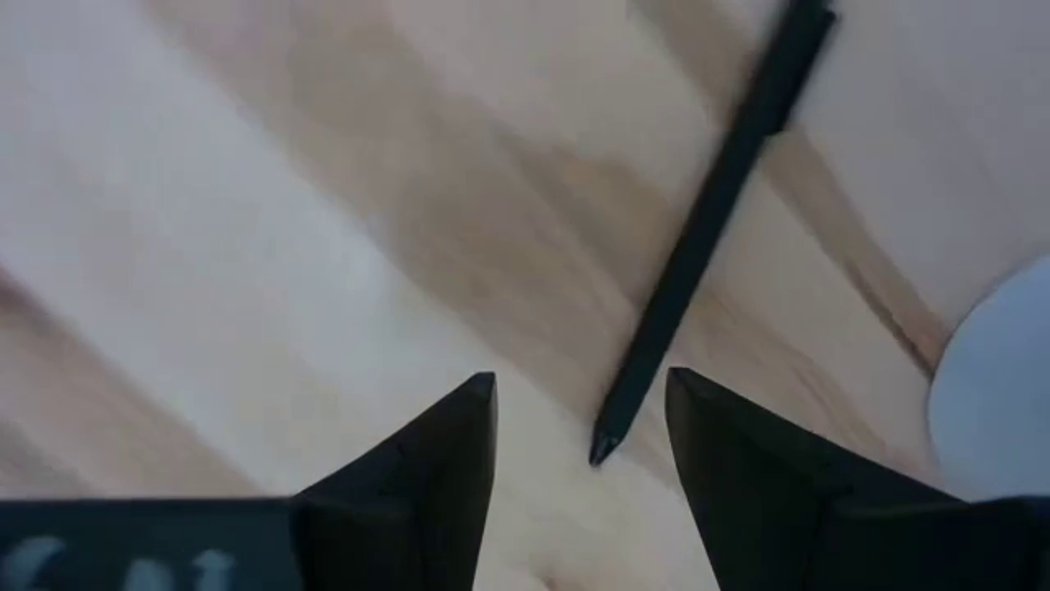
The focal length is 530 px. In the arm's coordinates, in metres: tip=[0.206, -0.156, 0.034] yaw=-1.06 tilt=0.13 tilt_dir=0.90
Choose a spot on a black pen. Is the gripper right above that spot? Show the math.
Black pen: at (796, 51)
Going straight down, the gripper lands at: (574, 331)
Error right in the image ≈ 0.052 m
Error up in the image ≈ 0.073 m
Image right, in the arm's axes = (cos(yaw), sin(yaw)) = (cos(-1.06), sin(-1.06)) = (0.489, -0.872)
Image up, in the arm's axes = (-sin(yaw), cos(yaw)) = (0.872, 0.489)
Move = error right * image right + error up * image up = 0.052 * (0.489, -0.872) + 0.073 * (0.872, 0.489) = (0.089, -0.010) m
Goal = tip + move = (0.206, -0.156) + (0.089, -0.010) = (0.295, -0.166) m
Length of the move = sqrt(0.089^2 + (-0.010)^2) = 0.090 m
Lined up (within 0.02 m)? 0.090 >= 0.02, so no
